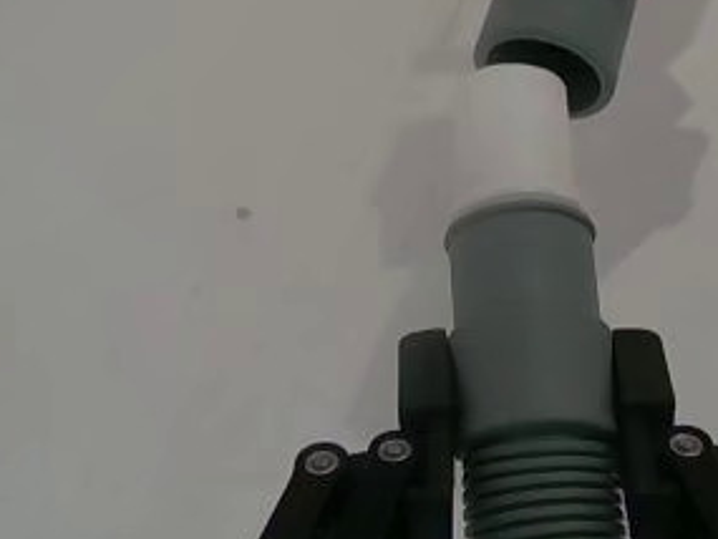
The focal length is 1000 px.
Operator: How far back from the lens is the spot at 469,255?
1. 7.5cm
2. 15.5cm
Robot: 2
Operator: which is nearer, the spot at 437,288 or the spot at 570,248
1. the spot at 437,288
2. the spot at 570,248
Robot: 2
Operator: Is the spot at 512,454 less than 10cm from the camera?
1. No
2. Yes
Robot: 1
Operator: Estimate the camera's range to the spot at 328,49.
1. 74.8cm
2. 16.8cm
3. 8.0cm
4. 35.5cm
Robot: 4
